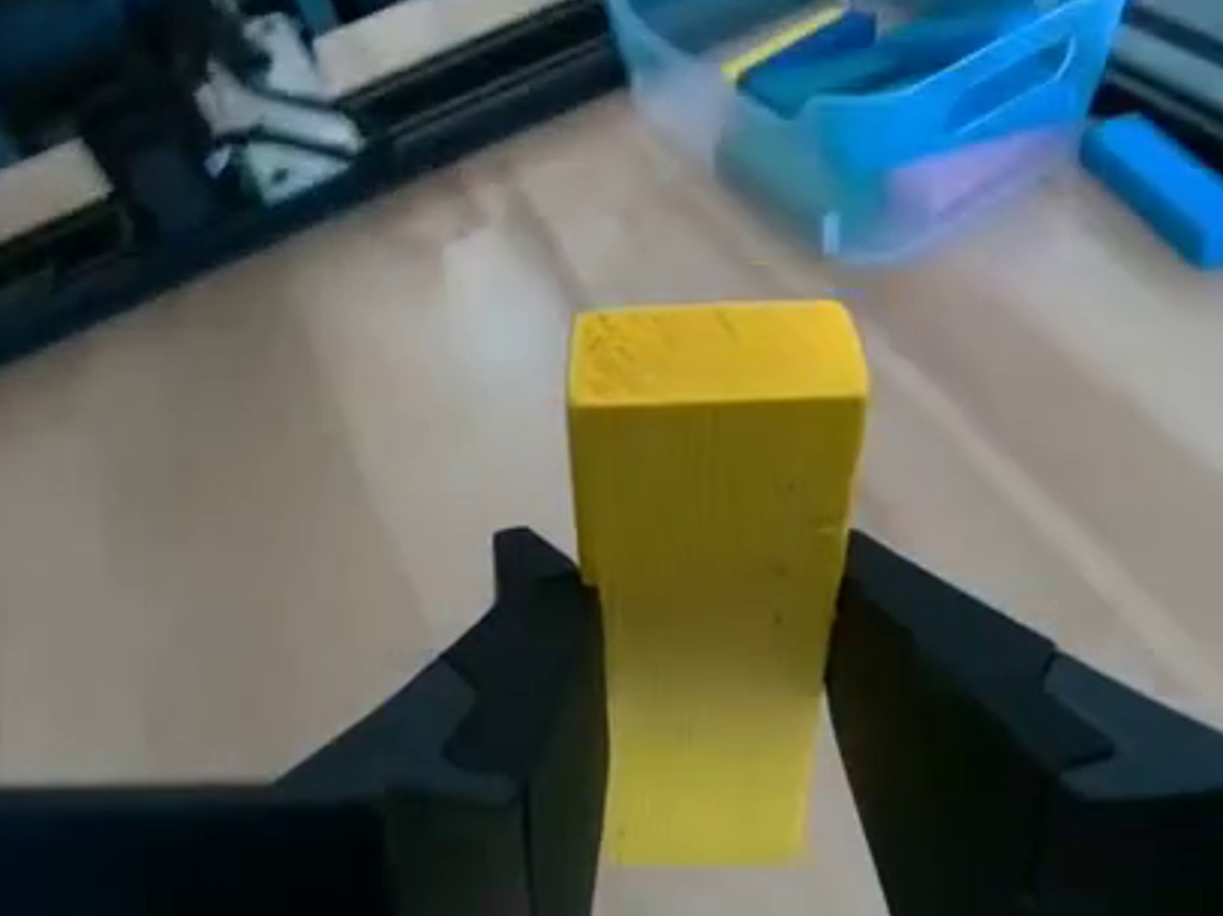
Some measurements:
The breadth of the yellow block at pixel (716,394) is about 2 cm.
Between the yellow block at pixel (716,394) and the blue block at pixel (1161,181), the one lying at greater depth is the blue block.
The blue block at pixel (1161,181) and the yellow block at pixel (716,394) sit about 35 cm from each other.
